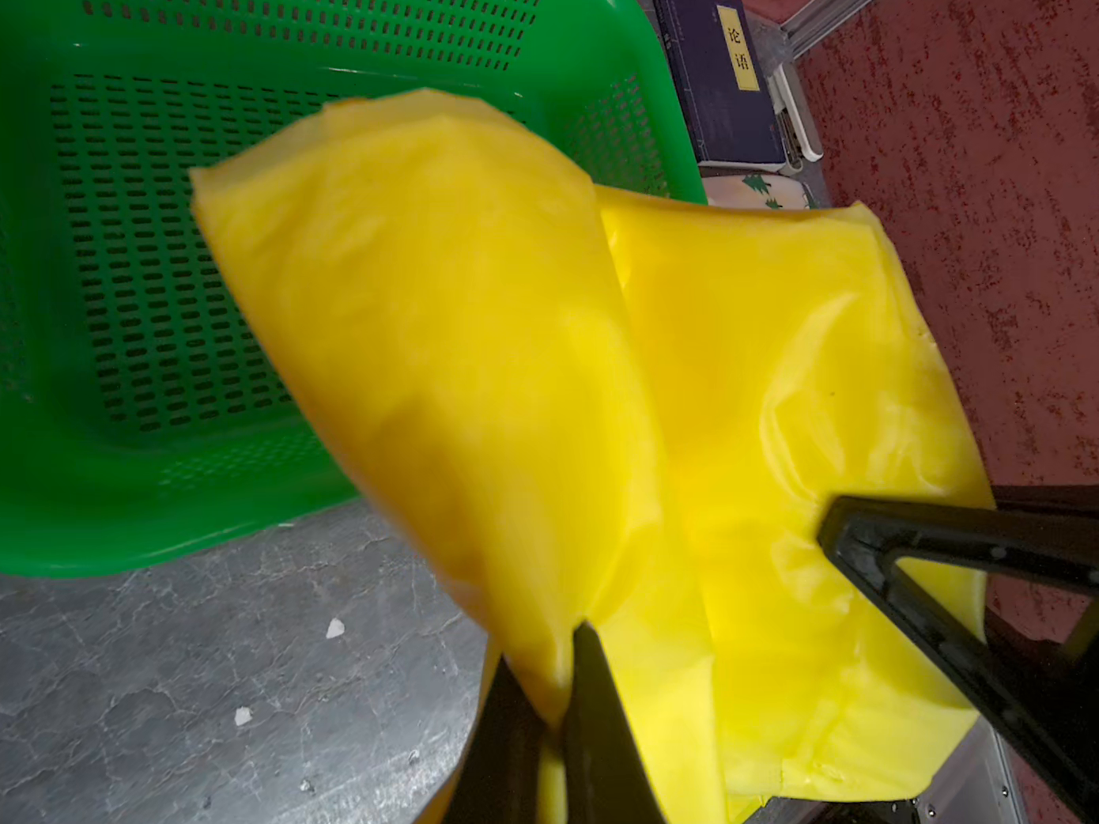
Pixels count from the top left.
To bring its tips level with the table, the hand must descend 22 cm.
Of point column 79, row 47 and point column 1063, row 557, point column 79, row 47 is lower.
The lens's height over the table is 31 cm.
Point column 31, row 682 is 0 cm above the table.
